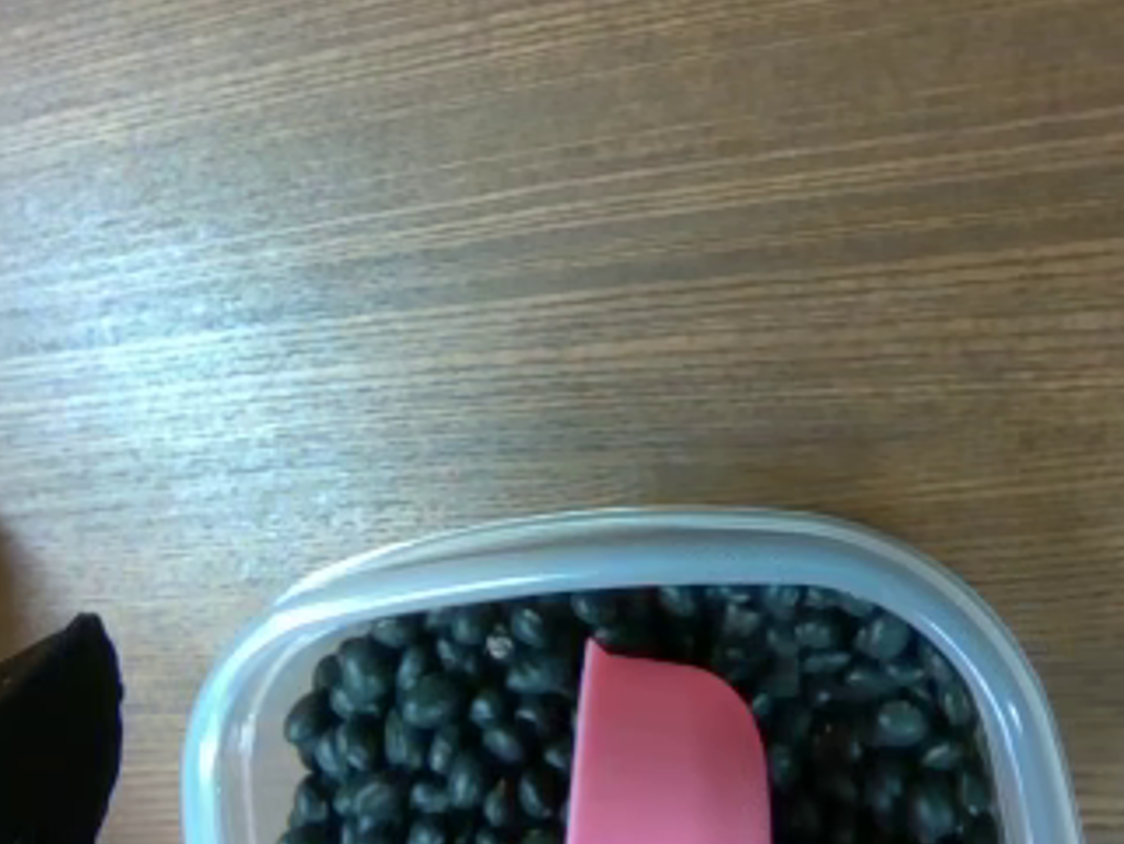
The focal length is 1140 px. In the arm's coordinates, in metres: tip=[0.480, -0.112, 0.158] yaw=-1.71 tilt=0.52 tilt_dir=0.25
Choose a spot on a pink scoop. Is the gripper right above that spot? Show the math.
Pink scoop: at (667, 772)
Where the gripper would land: (802, 513)
Error right in the picture ≈ -0.023 m
Error up in the picture ≈ -0.045 m
Picture right, in the arm's axes = (cos(yaw), sin(yaw)) = (cos(-1.71), sin(-1.71)) = (-0.139, -0.990)
Picture up, in the arm's axes = (-sin(yaw), cos(yaw)) = (0.990, -0.139)
Move = error right × picture right + error up × picture up = -0.023 × (-0.139, -0.990) + (-0.045) × (0.990, -0.139) = (-0.041, 0.029) m
New position = tip + move = (0.480, -0.112) + (-0.041, 0.029) = (0.439, -0.083) m
Length of the move = √((-0.041)² + 0.029²) = 0.050 m
Lined up (within 0.02 m)? 0.050 ≥ 0.02, so no
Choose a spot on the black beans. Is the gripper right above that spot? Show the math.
Black beans: at (442, 716)
Where the gripper would land: (802, 513)
Error right in the picture ≈ -0.068 m
Error up in the picture ≈ -0.042 m
Picture right, in the arm's axes = (cos(yaw), sin(yaw)) = (cos(-1.71), sin(-1.71)) = (-0.139, -0.990)
Picture up, in the arm's axes = (-sin(yaw), cos(yaw)) = (0.990, -0.139)
Move = error right × picture right + error up × picture up = -0.068 × (-0.139, -0.990) + (-0.042) × (0.990, -0.139) = (-0.032, 0.073) m
New position = tip + move = (0.480, -0.112) + (-0.032, 0.073) = (0.448, -0.039) m
Length of the move = √((-0.032)² + 0.073²) = 0.080 m
Lined up (within 0.02 m)? 0.080 ≥ 0.02, so no
